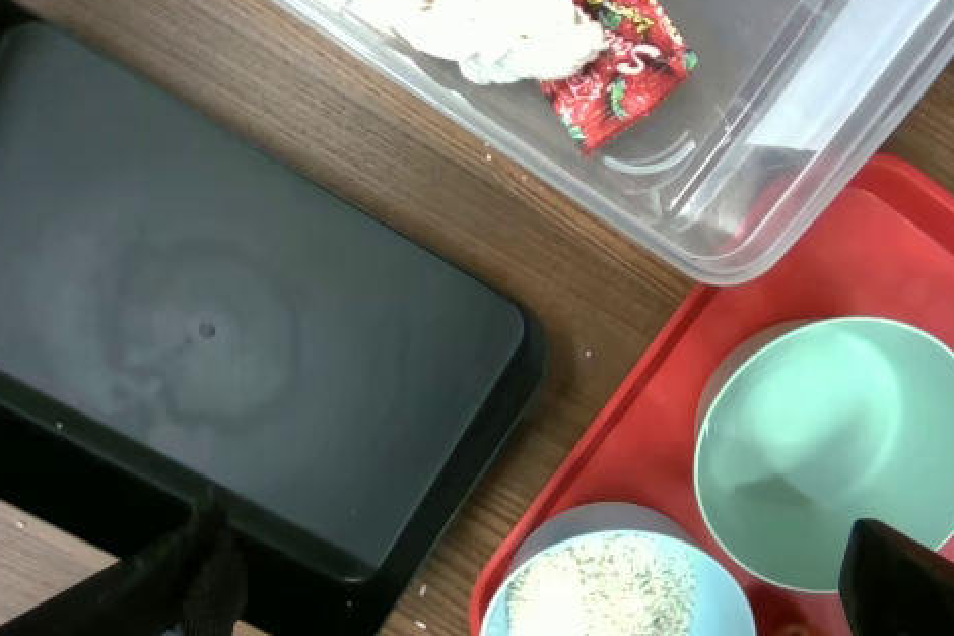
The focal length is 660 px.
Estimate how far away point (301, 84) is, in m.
0.275
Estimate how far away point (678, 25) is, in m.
0.269
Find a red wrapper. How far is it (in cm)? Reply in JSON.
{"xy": [632, 76], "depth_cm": 25.3}
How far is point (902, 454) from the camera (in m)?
0.303
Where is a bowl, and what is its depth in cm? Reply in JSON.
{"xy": [845, 423], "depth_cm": 30.9}
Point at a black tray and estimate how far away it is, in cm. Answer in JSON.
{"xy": [177, 332], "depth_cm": 29.6}
